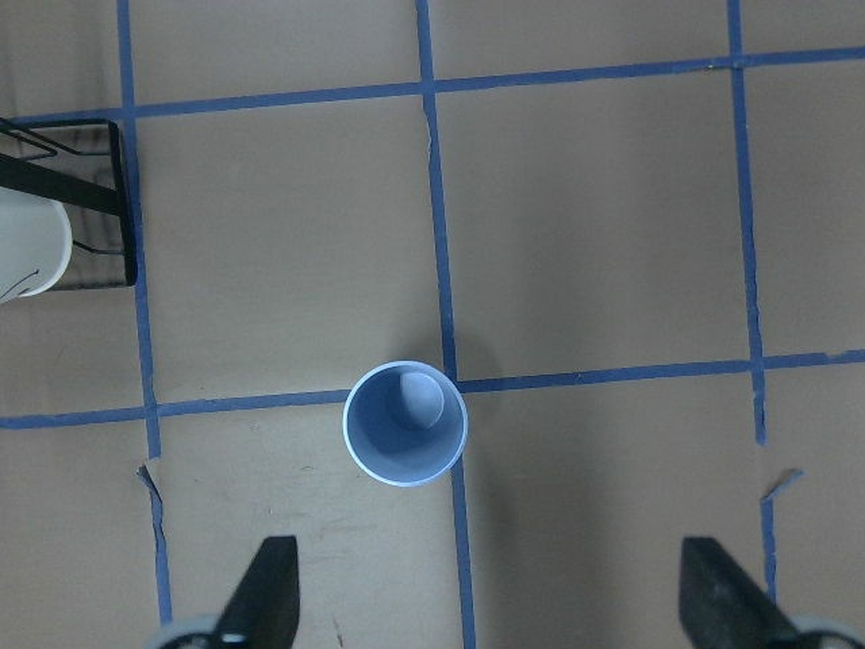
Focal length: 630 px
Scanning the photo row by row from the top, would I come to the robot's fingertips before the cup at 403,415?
no
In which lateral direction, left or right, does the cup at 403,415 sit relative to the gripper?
left
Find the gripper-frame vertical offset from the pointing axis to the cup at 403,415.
down: 5.1 cm
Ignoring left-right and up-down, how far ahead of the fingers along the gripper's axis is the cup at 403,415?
~33.3 cm
